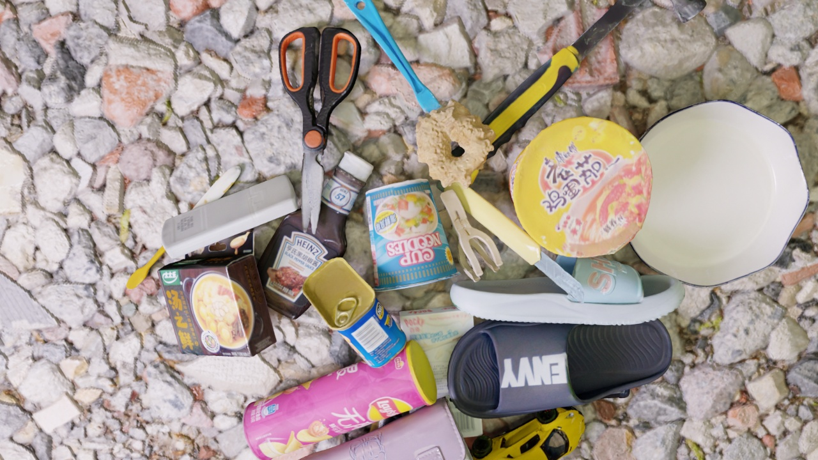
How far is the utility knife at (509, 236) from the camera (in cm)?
61.9
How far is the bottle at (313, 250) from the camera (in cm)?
66.0
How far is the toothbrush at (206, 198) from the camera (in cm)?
67.3
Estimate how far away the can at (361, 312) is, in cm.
62.6
